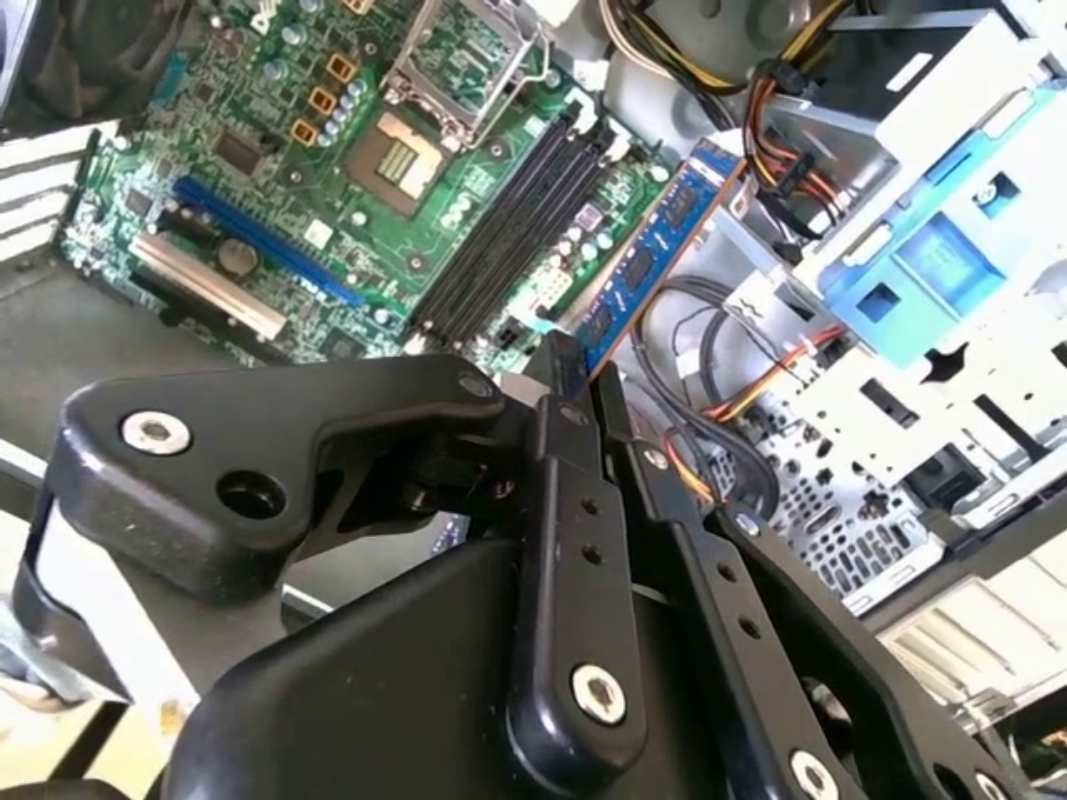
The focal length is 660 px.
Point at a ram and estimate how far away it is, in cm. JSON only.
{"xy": [659, 250], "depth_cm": 14.6}
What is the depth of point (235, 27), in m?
0.309
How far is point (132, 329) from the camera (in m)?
0.365
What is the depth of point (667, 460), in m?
0.124
